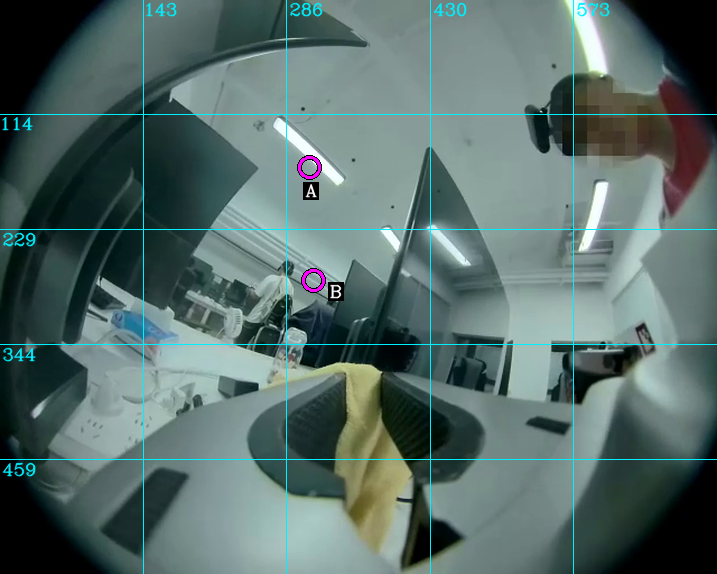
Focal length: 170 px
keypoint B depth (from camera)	11.5ft.
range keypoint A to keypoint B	7.2ft.
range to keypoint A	8.3ft.
